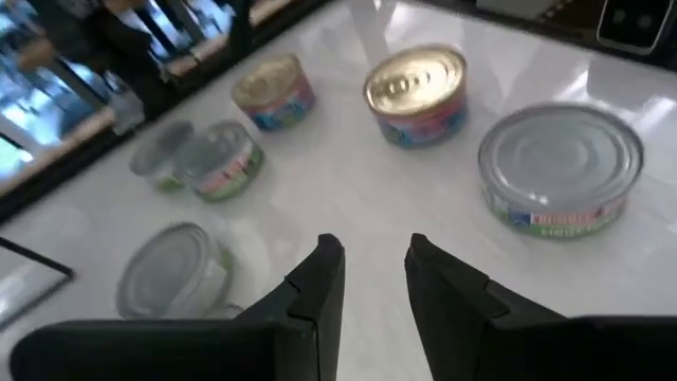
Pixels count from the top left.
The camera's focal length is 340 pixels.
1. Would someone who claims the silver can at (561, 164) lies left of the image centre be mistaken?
Yes
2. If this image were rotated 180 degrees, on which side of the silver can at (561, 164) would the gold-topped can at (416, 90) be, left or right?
Right
